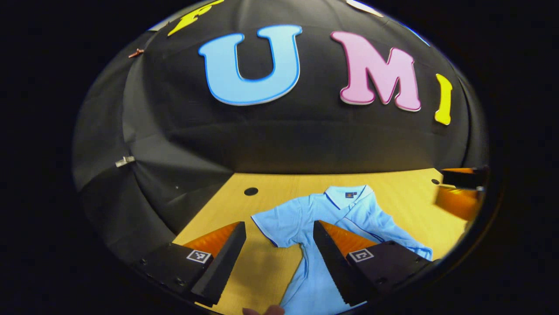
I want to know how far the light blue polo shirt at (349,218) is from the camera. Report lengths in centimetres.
30 cm
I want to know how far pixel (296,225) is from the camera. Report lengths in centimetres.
32 cm
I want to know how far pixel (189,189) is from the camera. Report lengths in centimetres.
51 cm
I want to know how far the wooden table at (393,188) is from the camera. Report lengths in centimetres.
38 cm
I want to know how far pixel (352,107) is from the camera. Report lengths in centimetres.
36 cm
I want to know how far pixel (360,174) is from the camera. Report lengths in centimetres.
50 cm
